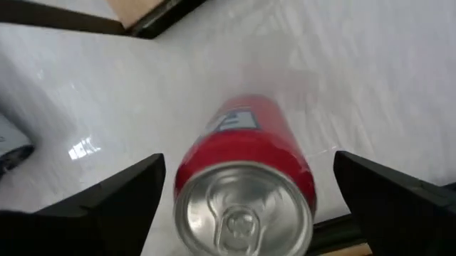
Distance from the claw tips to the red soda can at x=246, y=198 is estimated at 1.1 in.
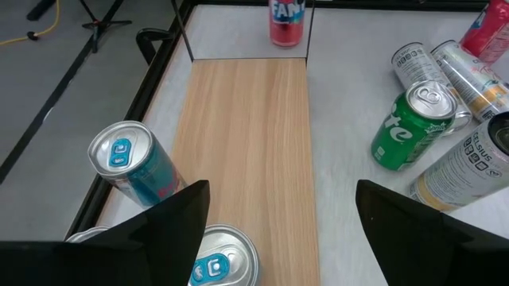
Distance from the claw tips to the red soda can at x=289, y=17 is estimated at 17.3 in.
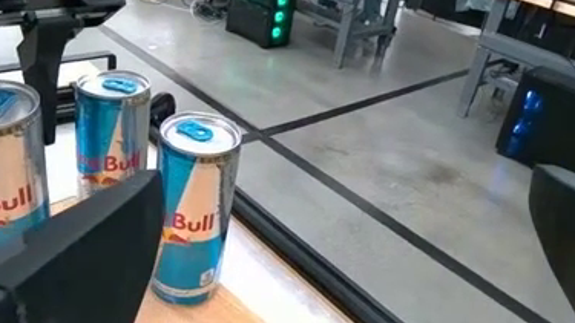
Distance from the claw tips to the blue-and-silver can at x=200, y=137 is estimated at 8.8 in.
